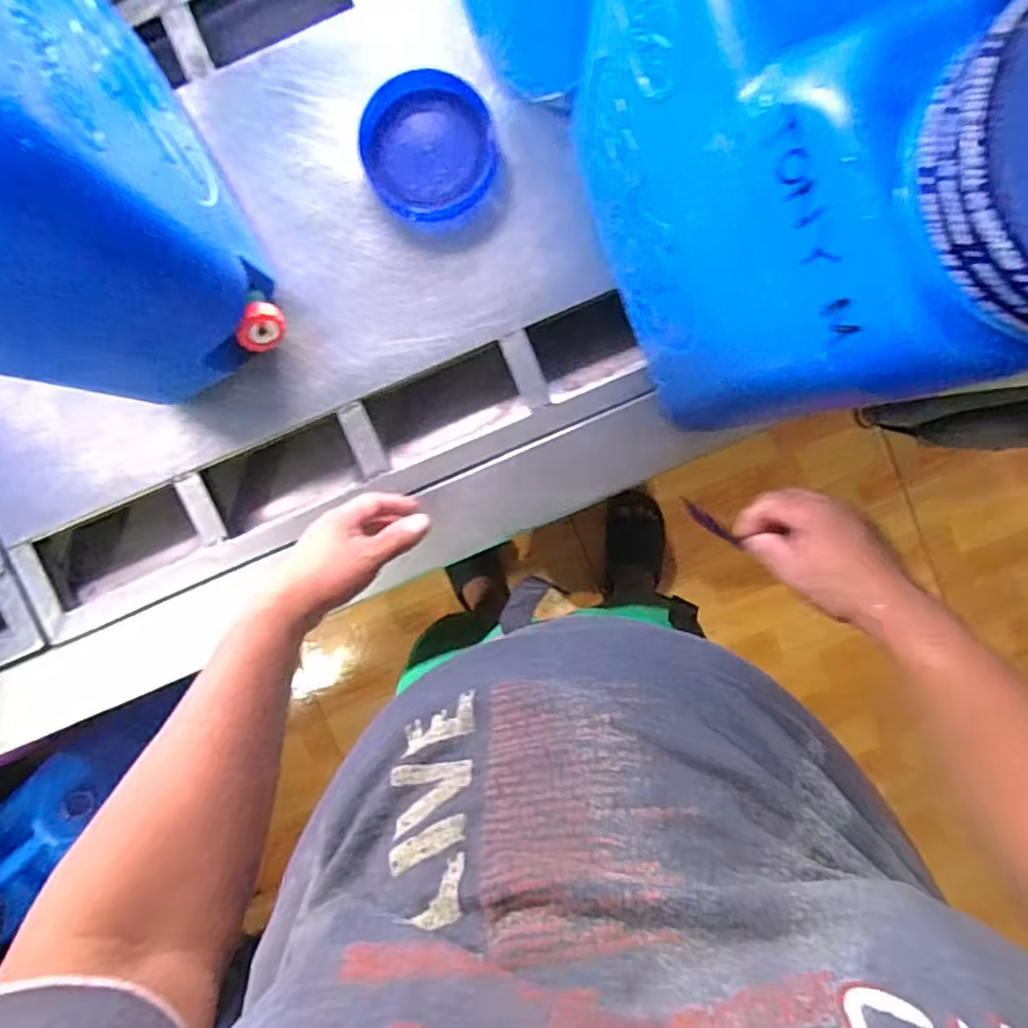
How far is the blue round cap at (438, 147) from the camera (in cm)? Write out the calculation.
Edge pixels: (429, 69), (429, 226)
Real size ≈ 14.7 cm
Size in the image = 226 − 69 = 157 px
Focal length ≈ 660 px
Distance = focal length × real size ÷ size in the image = 660 × 14.7 ÷ 157 = 61.8 cm
